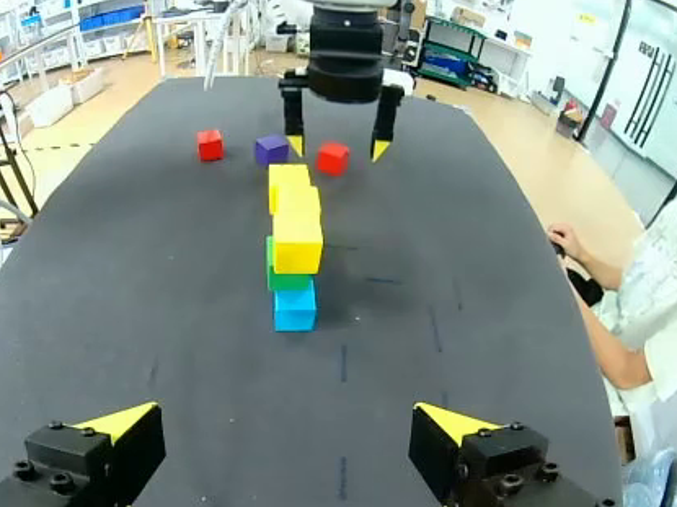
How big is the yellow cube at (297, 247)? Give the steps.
Real size ≈ 4.0 cm
Edge pixels: (297, 212), (297, 273)
Size in the image = 273 - 212 = 61 px
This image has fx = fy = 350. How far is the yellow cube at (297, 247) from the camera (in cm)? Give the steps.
Distance = focal length × real size / size in the image = 350 × 4.0 / 61 = 23.0 cm
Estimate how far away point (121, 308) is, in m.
0.275
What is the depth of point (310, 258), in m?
0.222
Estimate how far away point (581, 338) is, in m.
0.282
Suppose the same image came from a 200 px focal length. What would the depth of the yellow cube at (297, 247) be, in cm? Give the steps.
Distance = focal length × real size / size in the image = 200 × 4.0 / 61 = 13.1 cm
